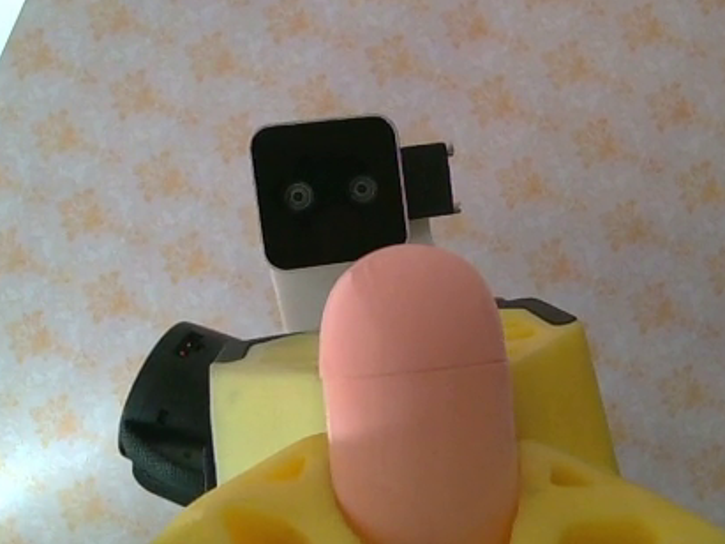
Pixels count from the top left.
Query: Estimate the distance from the camera to point column 501, row 226.
Result: 29.2 inches
Query: Please tell me the depth of point column 706, row 188 as seen from the camera.
Result: 28.2 inches
Query: For this image, determine the depth of point column 415, row 435.
Result: 2.8 inches
Query: From this vantage point, how far off is point column 671, row 140?
Result: 28.3 inches
Query: distance from camera to point column 530, row 209?
Result: 29.1 inches
Query: Can you measure point column 671, row 140 to point column 415, row 435?
Result: 29.5 inches
